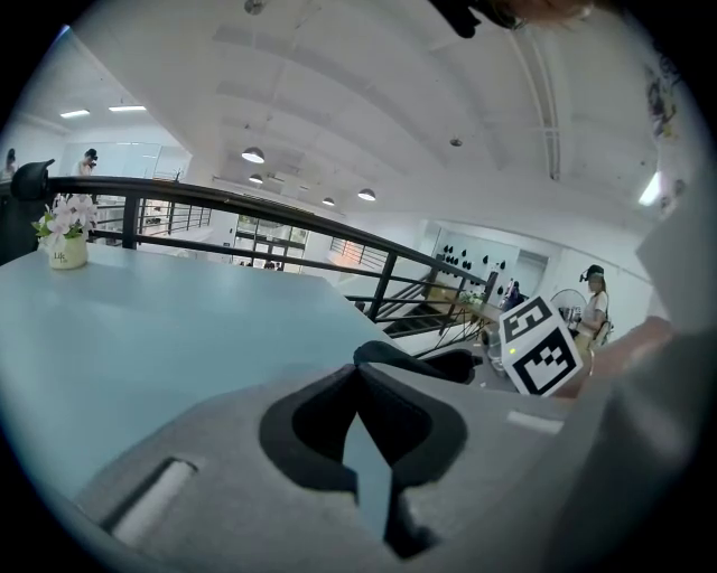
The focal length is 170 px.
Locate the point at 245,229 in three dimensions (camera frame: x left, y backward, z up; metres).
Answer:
(4.471, -5.864, 2.028)

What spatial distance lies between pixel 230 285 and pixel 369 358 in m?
0.446

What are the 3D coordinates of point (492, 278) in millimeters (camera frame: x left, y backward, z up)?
(-2689, -2864, 52)

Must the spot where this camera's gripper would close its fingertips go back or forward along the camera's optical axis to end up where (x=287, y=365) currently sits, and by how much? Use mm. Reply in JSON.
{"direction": "forward", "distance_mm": 128}

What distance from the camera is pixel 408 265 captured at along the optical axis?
12.476 feet

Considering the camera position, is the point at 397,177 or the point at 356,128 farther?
the point at 397,177

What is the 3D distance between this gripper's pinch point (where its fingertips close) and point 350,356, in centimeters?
22.2

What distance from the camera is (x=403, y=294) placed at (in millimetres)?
3851

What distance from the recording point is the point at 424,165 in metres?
3.869

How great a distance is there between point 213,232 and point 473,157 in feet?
26.741

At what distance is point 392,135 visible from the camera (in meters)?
3.152

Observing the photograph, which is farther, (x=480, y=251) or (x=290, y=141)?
(x=480, y=251)

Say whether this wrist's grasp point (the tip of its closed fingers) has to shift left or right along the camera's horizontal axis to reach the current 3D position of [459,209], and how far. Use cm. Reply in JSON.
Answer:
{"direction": "right", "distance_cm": 246.2}

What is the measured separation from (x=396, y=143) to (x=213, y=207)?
4.447m

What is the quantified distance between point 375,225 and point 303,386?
19.731ft

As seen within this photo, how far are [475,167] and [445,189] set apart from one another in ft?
3.127

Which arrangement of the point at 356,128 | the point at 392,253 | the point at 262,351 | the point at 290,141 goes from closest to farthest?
the point at 262,351
the point at 392,253
the point at 356,128
the point at 290,141

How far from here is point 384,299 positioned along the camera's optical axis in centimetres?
125.1

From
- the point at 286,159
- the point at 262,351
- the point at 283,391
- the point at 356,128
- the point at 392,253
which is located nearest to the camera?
the point at 283,391

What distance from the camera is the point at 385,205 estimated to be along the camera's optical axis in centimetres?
531.1

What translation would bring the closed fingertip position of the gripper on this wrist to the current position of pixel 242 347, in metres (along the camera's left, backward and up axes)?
(0.197, -0.125, -0.057)

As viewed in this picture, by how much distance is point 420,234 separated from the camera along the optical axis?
182.21 inches

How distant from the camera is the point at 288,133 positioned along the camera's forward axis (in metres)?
3.477

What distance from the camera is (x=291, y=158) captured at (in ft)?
15.157

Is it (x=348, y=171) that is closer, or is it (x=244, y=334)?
(x=244, y=334)

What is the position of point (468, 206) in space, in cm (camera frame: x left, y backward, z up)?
(-261.1, -337.9, 175.7)

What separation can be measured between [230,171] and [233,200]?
20.884 ft
